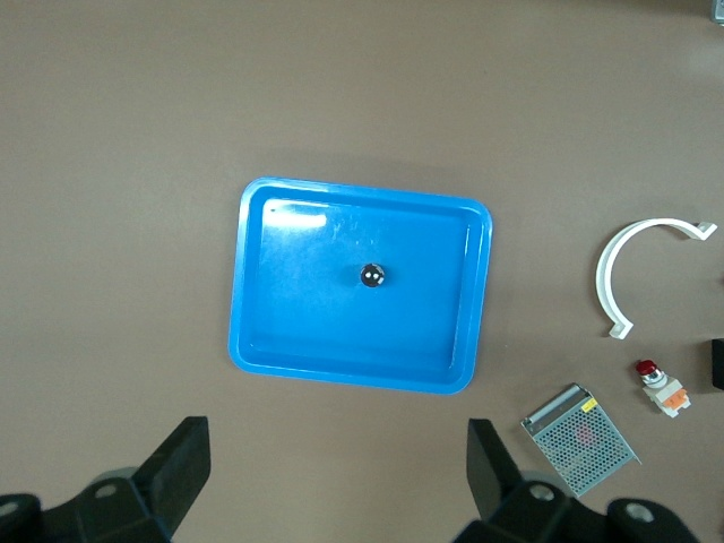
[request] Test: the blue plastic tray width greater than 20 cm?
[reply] Yes.
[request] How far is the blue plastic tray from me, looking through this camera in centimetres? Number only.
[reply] 61
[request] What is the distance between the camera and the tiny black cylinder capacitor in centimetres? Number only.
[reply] 56
